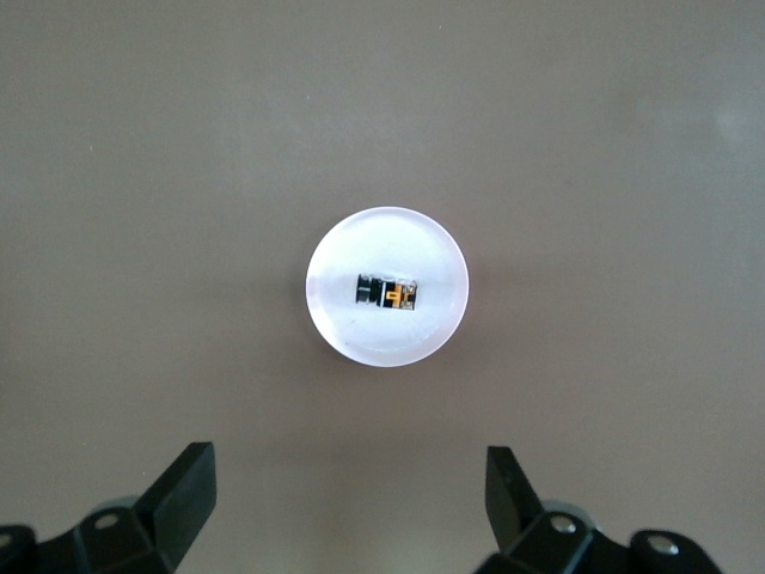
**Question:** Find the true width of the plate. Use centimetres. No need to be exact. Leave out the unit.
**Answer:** 19

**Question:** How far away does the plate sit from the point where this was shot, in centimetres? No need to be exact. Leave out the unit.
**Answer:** 55

